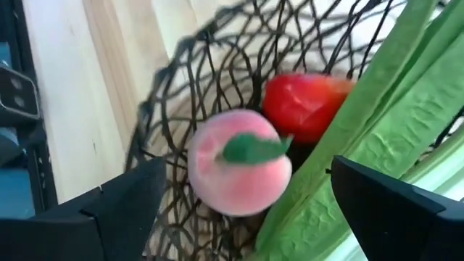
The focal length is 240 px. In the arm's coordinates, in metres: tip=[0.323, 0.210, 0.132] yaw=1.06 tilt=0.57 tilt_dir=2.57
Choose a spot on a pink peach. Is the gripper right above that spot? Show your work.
Pink peach: at (239, 170)
Spot straight below the gripper: (245, 174)
Gap right in the image ≈ -0.004 m
Gap up in the image ≈ 0.003 m
Image right, in the arm's axes = (cos(yaw), sin(yaw)) = (cos(1.06), sin(1.06)) = (0.489, 0.872)
Image up, in the arm's axes = (-sin(yaw), cos(yaw)) = (-0.872, 0.489)
Move = gap right × image right + gap up × image up = -0.004 × (0.489, 0.872) + 0.003 × (-0.872, 0.489) = (-0.005, -0.002) m
Goal = tip + move = (0.323, 0.210) + (-0.005, -0.002) = (0.318, 0.208) m
Distance to move = √((-0.005)² + (-0.002)²) = 0.005 m
Lined up (within 0.02 m)? 0.005 < 0.02, so yes
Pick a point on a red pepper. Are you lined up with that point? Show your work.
Red pepper: at (308, 105)
Spot straight below the gripper: (245, 174)
Gap right in the image ≈ 0.056 m
Gap up in the image ≈ 0.056 m
Image right, in the arm's axes = (cos(yaw), sin(yaw)) = (cos(1.06), sin(1.06)) = (0.489, 0.872)
Image up, in the arm's axes = (-sin(yaw), cos(yaw)) = (-0.872, 0.489)
Move = gap right × image right + gap up × image up = 0.056 × (0.489, 0.872) + 0.056 × (-0.872, 0.489) = (-0.021, 0.076) m
Goal = tip + move = (0.323, 0.210) + (-0.021, 0.076) = (0.302, 0.286) m
Distance to move = √((-0.021)² + 0.076²) = 0.079 m
Lined up (within 0.02 m)? 0.079 ≥ 0.02, so no
